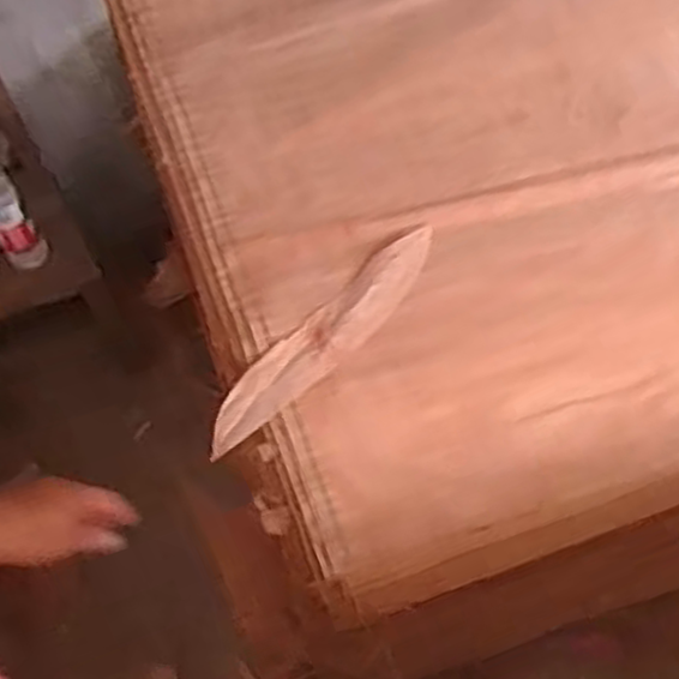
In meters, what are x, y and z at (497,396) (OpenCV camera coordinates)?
(0.217, 0.080, 1.134)

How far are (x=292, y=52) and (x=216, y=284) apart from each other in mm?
502

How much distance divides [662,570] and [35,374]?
133.7cm

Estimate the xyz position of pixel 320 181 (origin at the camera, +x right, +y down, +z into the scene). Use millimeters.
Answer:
(-18, -226, 1363)

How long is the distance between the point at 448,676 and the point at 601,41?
108.6 cm

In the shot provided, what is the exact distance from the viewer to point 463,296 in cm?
119.9

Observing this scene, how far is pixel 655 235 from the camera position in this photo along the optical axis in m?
1.24

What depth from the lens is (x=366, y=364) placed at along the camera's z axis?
3.786 ft

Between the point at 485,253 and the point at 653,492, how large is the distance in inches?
16.31

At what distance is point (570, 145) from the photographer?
1335mm

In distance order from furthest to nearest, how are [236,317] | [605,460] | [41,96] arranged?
[41,96] → [236,317] → [605,460]

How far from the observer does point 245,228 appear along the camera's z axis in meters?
1.30

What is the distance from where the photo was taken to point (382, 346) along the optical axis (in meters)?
1.17

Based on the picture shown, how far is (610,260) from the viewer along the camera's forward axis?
4.012 ft

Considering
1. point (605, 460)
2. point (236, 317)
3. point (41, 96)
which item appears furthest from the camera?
point (41, 96)

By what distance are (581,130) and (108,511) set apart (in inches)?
38.84

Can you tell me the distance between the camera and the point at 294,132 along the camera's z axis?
4.652 feet

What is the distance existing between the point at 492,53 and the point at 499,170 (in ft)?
0.88

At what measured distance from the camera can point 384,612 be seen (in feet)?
3.46

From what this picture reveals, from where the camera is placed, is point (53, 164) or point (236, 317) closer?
point (236, 317)

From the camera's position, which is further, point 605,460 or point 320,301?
point 320,301

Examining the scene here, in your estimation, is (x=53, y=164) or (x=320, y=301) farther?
(x=53, y=164)

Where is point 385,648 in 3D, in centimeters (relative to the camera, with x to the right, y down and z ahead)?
(7.6, 51.7, 134.0)
